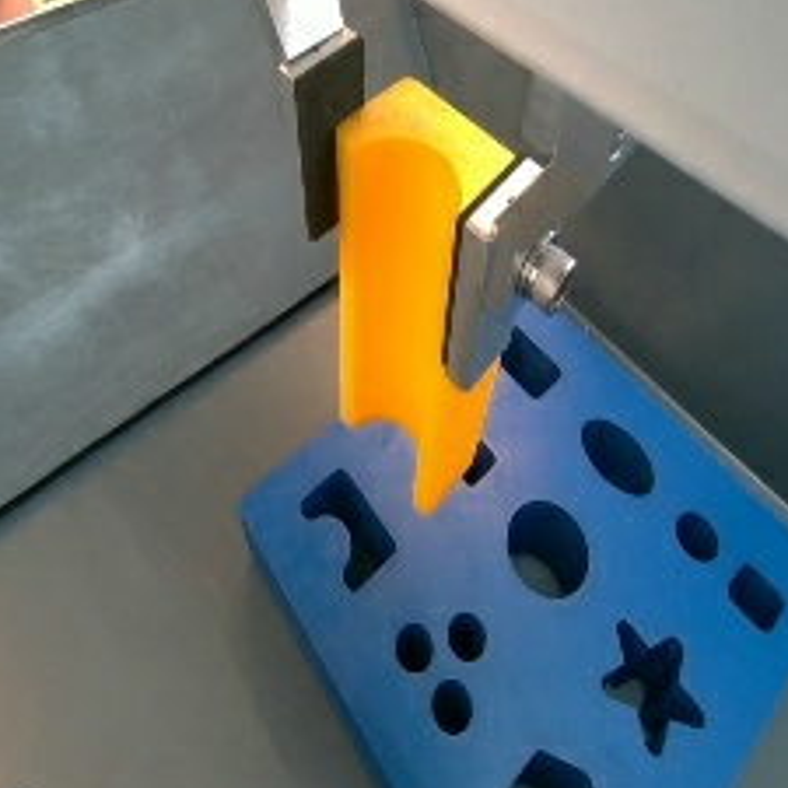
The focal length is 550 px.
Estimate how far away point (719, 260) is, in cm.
35.5
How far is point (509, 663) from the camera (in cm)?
26.1
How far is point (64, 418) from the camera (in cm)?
36.2
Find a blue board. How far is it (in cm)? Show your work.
Location: (600, 621)
Endpoints: (352, 728), (747, 488)
Apparent size = sqrt((747 - 352)^2 + (728 - 488)^2) = 462 px
True size ≈ 24.1 cm
Distance from the camera = focal length * true size / apparent size = 550 * 24.1 / 462 = 28.7 cm
